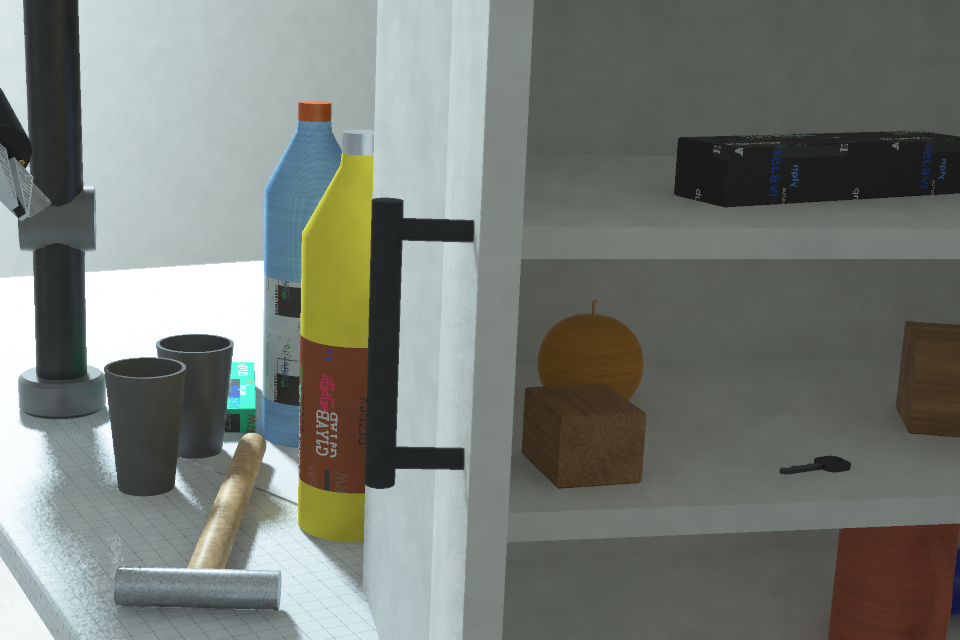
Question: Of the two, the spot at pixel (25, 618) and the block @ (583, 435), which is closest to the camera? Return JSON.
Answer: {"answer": "block @ (583, 435)"}

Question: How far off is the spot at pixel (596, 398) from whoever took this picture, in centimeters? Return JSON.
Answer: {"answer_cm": 81.9}

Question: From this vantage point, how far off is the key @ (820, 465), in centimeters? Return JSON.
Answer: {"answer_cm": 84.2}

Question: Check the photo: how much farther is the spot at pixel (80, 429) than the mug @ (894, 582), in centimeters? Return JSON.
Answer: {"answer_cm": 45.9}

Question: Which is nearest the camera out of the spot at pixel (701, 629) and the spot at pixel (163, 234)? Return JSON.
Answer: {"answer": "spot at pixel (701, 629)"}

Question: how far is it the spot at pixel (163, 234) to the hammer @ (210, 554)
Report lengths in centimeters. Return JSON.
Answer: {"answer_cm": 370.5}

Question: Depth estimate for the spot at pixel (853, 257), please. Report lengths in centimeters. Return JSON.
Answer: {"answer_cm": 76.1}

